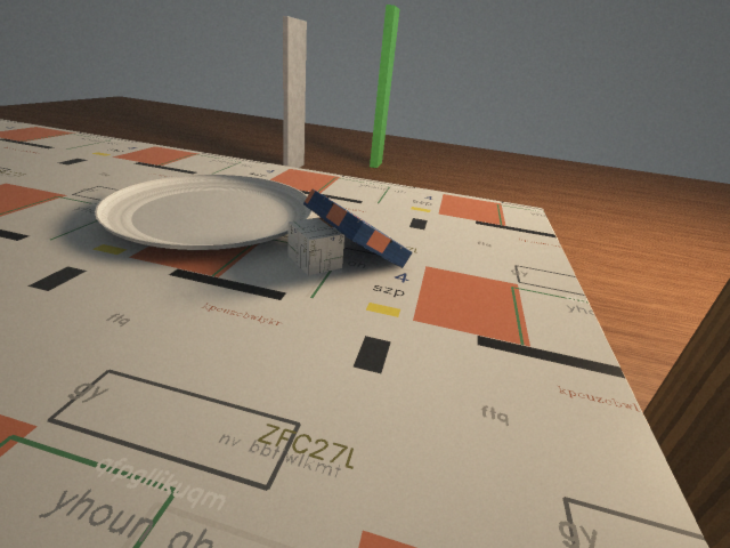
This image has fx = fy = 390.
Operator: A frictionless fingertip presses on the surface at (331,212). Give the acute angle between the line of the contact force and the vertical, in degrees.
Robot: 57 degrees.
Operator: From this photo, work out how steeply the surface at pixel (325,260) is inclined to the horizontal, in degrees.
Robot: 90 degrees.
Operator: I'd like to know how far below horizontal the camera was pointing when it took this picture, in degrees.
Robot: 29 degrees.
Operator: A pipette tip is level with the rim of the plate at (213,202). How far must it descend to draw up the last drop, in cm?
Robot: 1.3 centimetres.
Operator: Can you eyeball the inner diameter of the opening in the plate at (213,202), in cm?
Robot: 21.5 centimetres.
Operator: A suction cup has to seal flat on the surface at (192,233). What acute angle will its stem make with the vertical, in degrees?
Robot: 0 degrees.
